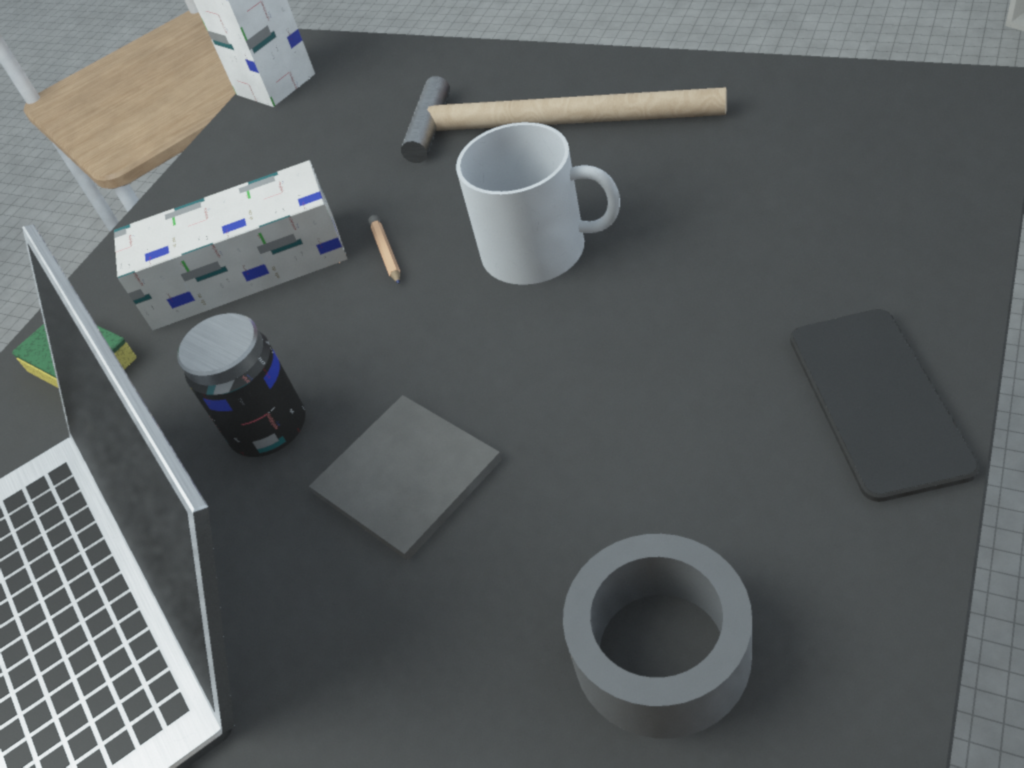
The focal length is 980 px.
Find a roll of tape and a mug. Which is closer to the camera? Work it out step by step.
Roll of tape: pixel (652, 576), depth ≈ 60.5 cm
Mug: pixel (531, 216), depth ≈ 77.6 cm
Depths: 60.5 < 77.6
Closer: roll of tape
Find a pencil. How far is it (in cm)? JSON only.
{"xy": [384, 248], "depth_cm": 88.1}
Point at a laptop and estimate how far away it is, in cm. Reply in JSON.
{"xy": [105, 575], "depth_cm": 69.7}
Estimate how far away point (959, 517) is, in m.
0.620
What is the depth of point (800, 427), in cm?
68.6
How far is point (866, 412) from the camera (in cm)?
67.4
